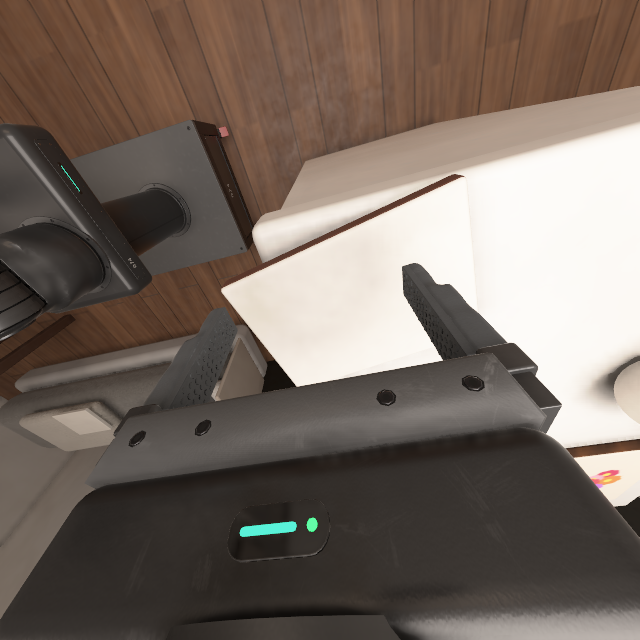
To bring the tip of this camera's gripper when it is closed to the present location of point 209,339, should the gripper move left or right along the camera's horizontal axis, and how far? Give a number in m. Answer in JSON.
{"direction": "left", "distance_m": 0.055}

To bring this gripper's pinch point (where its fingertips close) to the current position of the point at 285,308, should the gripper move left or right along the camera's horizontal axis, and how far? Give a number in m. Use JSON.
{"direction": "left", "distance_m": 0.025}

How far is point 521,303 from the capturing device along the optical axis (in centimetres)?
22.7

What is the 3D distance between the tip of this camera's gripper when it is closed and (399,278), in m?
0.08

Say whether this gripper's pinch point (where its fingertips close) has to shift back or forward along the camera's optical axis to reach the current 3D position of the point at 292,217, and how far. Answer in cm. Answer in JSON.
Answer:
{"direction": "forward", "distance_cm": 2.9}

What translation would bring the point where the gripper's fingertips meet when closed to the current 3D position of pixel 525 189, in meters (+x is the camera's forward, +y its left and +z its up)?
(0.017, -0.149, 0.080)

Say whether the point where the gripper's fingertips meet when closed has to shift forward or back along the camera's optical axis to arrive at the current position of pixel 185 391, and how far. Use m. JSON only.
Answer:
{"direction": "back", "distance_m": 0.049}

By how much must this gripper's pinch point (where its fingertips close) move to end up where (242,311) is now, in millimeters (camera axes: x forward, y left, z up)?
(50, 61, -5)

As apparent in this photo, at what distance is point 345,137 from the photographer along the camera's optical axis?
1.07 metres

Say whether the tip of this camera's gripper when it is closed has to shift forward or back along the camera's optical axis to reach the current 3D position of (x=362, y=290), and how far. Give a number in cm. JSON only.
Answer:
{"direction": "forward", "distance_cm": 4.1}

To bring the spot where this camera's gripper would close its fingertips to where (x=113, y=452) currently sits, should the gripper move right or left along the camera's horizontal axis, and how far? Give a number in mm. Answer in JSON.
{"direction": "left", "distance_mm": 54}

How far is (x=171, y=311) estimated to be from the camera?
5.199ft

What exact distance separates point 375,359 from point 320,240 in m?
0.13

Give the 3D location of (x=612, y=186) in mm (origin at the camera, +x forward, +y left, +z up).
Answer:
(171, -206, 94)

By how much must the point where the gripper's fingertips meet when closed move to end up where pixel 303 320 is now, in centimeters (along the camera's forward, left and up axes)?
(5.7, 1.0, -1.3)

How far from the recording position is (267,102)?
100.1 cm

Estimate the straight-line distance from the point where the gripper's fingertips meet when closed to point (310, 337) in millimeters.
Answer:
74

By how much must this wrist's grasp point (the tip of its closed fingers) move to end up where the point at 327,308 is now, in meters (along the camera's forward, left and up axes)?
(0.051, -0.011, -0.003)

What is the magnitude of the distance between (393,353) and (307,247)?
13.2 cm

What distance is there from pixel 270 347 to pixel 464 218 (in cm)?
18.4
